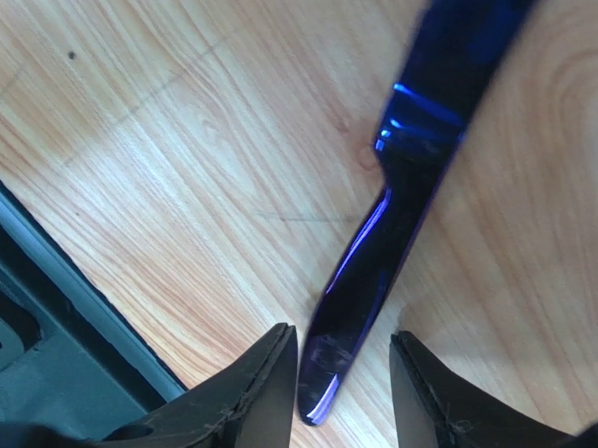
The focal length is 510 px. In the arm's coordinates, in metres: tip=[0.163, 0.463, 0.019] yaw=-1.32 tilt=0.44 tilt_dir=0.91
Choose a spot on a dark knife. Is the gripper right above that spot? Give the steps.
Dark knife: at (469, 26)
Where the gripper would land: (346, 331)
Error right in the picture ≈ 0.027 m
Error up in the picture ≈ 0.083 m
Picture right, in the arm's axes = (cos(yaw), sin(yaw)) = (cos(-1.32), sin(-1.32)) = (0.248, -0.969)
Picture up, in the arm's axes = (-sin(yaw), cos(yaw)) = (0.969, 0.248)
Move = error right × picture right + error up × picture up = 0.027 × (0.248, -0.969) + 0.083 × (0.969, 0.248) = (0.087, -0.006) m
Target = tip + move = (0.163, 0.463) + (0.087, -0.006) = (0.250, 0.457) m
Length of the move = √(0.087² + (-0.006)²) = 0.087 m
Lined up (within 0.02 m)? 0.087 ≥ 0.02, so no
